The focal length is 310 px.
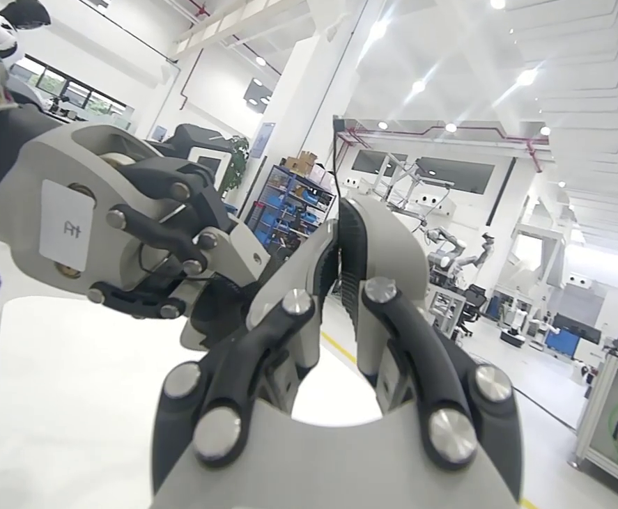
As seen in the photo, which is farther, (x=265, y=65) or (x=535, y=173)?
(x=265, y=65)

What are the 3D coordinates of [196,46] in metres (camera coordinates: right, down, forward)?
(-2.537, -4.779, 6.789)

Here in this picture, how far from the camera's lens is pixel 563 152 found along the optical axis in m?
5.01

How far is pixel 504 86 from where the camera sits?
458.2 centimetres

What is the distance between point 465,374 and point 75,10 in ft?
31.09

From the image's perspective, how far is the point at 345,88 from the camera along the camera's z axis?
505.4 cm

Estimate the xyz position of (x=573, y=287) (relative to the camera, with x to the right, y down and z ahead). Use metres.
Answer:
(5.822, 0.704, 6.385)

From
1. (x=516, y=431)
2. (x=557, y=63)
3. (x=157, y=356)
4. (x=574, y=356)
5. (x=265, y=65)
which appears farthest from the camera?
(x=265, y=65)

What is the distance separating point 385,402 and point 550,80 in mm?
5735

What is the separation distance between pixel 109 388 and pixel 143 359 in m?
0.08

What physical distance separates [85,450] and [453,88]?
6699 millimetres

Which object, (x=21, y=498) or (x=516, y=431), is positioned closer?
(x=516, y=431)

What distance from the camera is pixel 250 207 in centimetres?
518.2

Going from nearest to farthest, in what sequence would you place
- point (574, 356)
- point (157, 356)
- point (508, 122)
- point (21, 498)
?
point (21, 498) → point (157, 356) → point (508, 122) → point (574, 356)

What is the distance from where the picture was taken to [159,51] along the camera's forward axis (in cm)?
735.5

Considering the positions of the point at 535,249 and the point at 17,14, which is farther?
the point at 535,249

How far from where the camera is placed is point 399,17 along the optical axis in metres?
4.44

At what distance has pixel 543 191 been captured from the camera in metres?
6.47

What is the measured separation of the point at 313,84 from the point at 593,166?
5249mm

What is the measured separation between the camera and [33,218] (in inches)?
5.41

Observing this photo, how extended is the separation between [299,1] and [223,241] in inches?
242.42

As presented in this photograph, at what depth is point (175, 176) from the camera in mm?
130

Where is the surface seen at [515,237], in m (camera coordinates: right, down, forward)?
(4.665, -0.403, 6.513)
